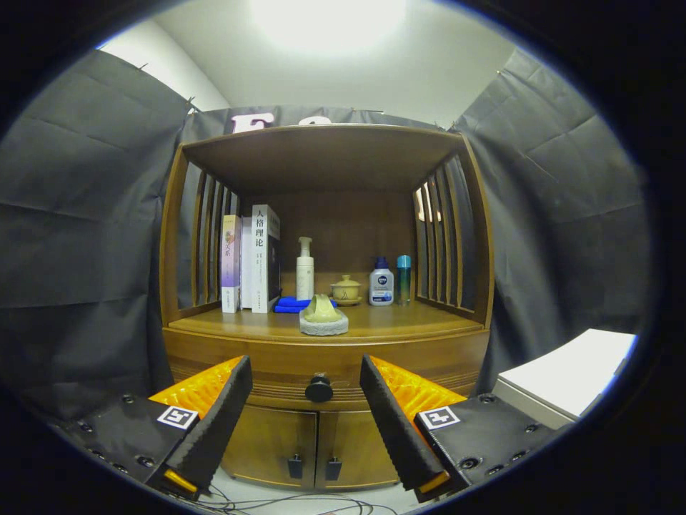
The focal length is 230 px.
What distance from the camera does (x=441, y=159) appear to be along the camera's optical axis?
429 mm

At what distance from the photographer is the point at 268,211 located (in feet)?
1.638

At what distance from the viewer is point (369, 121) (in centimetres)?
119.8

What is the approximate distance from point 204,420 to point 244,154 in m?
0.475

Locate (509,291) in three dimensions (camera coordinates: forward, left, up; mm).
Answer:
(859, -768, -162)

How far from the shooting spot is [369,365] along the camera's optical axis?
0.128 meters

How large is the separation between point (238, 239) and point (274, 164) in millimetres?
205

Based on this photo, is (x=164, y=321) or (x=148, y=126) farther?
(x=148, y=126)

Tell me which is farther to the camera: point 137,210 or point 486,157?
point 486,157

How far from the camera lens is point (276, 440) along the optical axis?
0.265m

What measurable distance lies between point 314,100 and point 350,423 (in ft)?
9.012

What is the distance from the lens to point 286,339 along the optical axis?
0.965 ft

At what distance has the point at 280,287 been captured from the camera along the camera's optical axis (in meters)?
0.609

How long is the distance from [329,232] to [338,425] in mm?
553

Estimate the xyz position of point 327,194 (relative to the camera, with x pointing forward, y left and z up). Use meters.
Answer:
(0.681, 0.042, 0.216)

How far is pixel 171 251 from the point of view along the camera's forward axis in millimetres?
310

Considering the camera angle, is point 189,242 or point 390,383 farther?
point 189,242

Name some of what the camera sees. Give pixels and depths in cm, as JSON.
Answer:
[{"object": "countertop", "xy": [406, 322], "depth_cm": 39.3}, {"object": "small lidded ceramic cup", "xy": [346, 290], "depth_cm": 56.1}, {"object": "white pump bottle", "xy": [305, 268], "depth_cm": 55.0}, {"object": "slim teal bottle", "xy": [403, 280], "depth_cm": 57.8}, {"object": "wooden cabinet", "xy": [326, 428], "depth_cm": 27.2}, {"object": "folded blue cloth", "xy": [294, 305], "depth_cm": 47.0}]
